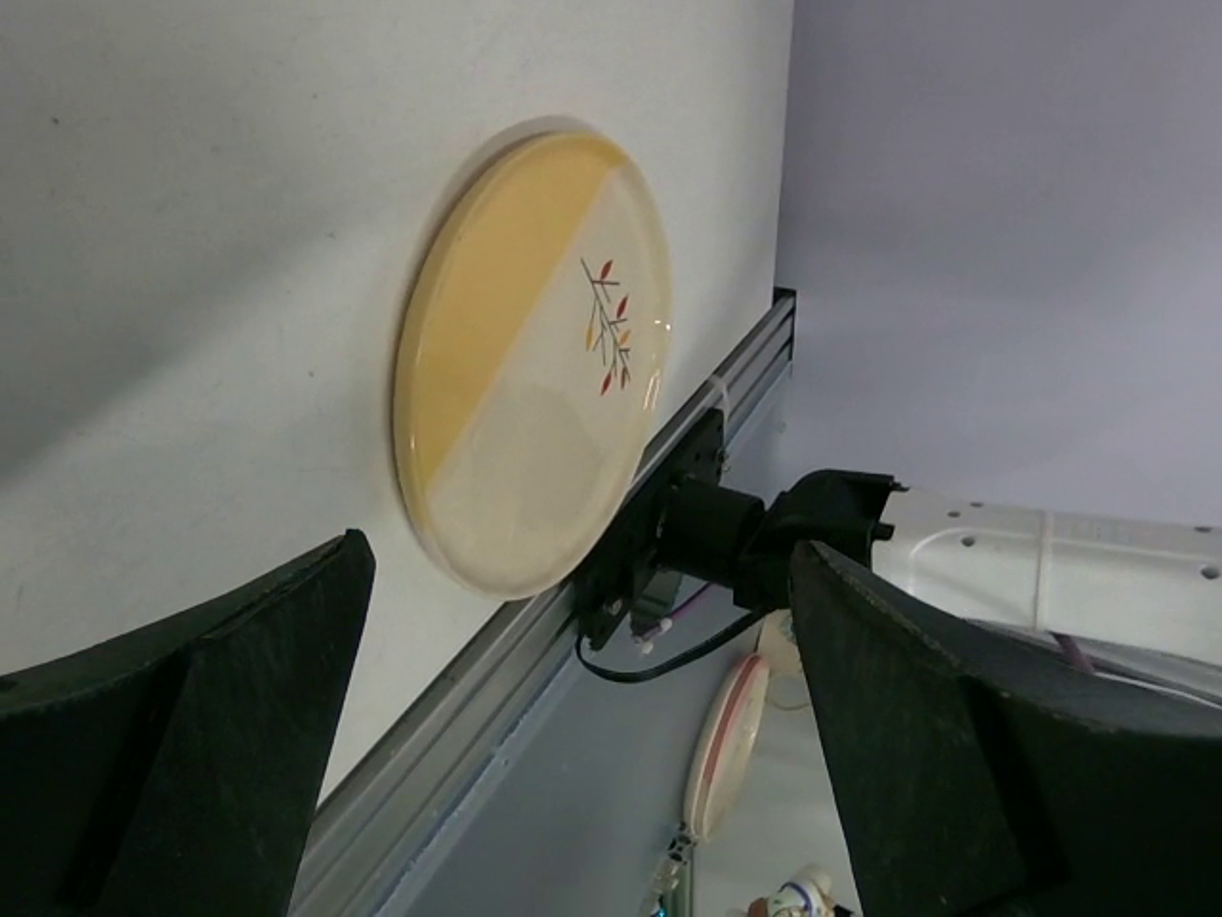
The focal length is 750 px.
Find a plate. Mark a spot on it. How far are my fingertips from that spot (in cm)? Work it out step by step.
Where the fingertips would meet: at (578, 552), depth ≈ 14.9 cm
Plate: at (537, 329), depth ≈ 32.2 cm
Forward = object depth - fingertip depth = 32.2 - 14.9 = 17.3 cm
Right of the fingertips ≈ -2.5 cm
Down from the fingertips ≈ -7.5 cm
Straight-line distance = sqrt(forward^2 + right^2 + down^2) = sqrt(17.3^2 + (-2.5)^2 + (-7.5)^2) = 19.0 cm
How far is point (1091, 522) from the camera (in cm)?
39.6
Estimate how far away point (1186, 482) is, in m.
0.60
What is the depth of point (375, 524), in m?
0.27
